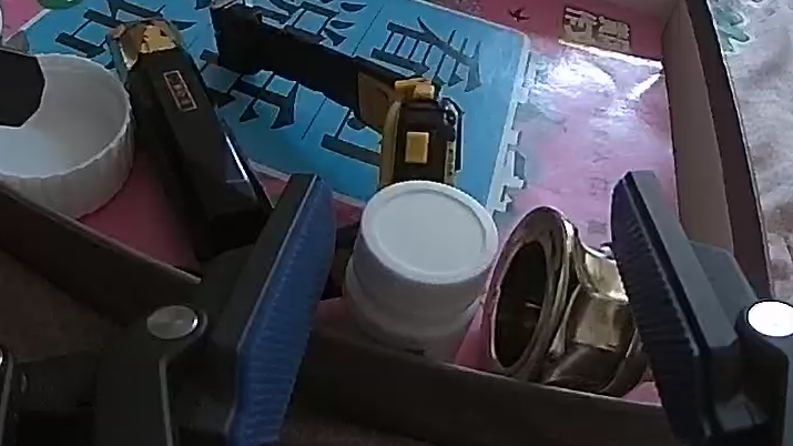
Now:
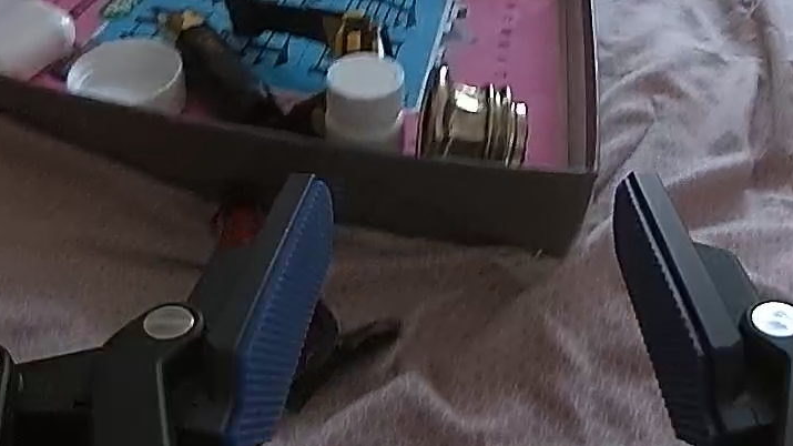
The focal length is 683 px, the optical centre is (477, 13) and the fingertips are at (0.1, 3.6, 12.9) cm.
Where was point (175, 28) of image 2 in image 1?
[133, 49]
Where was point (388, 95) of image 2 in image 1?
[456, 282]
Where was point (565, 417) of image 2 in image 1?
out of view
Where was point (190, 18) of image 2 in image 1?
[157, 37]
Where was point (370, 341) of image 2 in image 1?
out of view
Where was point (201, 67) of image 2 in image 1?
[160, 125]
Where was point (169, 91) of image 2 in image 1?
[109, 156]
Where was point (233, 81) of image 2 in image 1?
[205, 169]
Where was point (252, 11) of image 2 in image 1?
[248, 37]
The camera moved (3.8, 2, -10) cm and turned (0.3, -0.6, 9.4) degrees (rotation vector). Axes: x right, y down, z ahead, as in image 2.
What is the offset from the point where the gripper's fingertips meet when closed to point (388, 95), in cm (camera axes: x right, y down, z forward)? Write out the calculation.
Same point in image 1: (456, 282)
Lens distortion: small
With the camera's turn undone = (456, 282) rotated by (-0.3, 0.6, -9.4) degrees = (508, 285)
Shift in y = 285 - 95 = 190 px
Pixels from centre = 285 - 13 = 272 px
Depth = (focal length · move down - pixels from centre · move ahead) / shift = (683 · 2 - 272 · (-10)) / 190 = (1366 - (-2720)) / 190 = 4086 / 190 = 21.5 cm
Right of the camera = (x - centre x) · depth / focal length = (388 - 477) · 21.5 / 683 = -2.8 cm
Down from the camera = (y - centre y) · depth / focal length = (95 - 13) · 21.5 / 683 = 2.6 cm
Offset = (right, down, depth) - fingertips = (-2.8, 2.6, 21.5) - (0.1, 3.6, 12.9) = (-2.9, -1.0, 8.6) cm
Between the fingers? no
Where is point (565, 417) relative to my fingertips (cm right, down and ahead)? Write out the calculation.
Same point in image 1: out of view, so can't triangulate
Depth by eye ≈ 17.2 cm
Right of the camera ≈ 2.5 cm
Down from the camera ≈ 11.7 cm
Offset = (right, down, depth) - fingertips = (2.5, 11.7, 17.2) - (0.1, 3.6, 12.9) = (2.4, 8.1, 4.3) cm
Between the fingers? no
